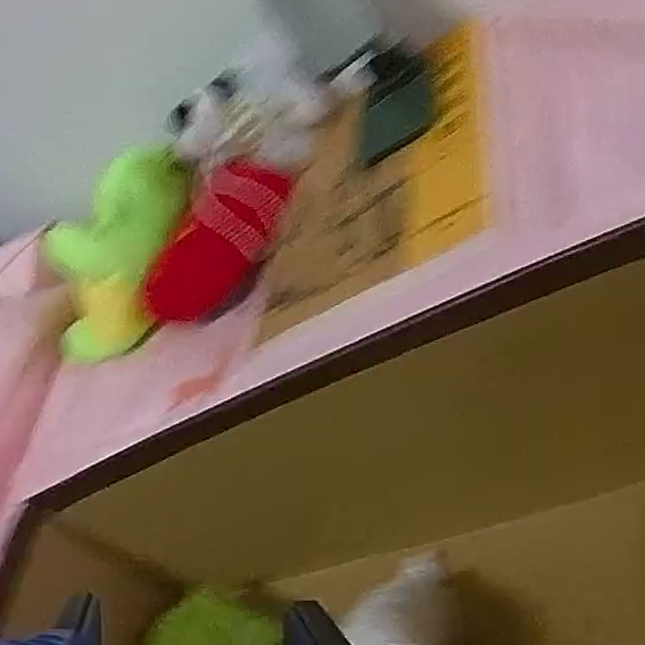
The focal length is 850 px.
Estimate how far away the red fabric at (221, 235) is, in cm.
63.9
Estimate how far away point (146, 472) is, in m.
0.34
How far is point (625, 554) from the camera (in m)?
0.26
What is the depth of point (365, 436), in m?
0.29
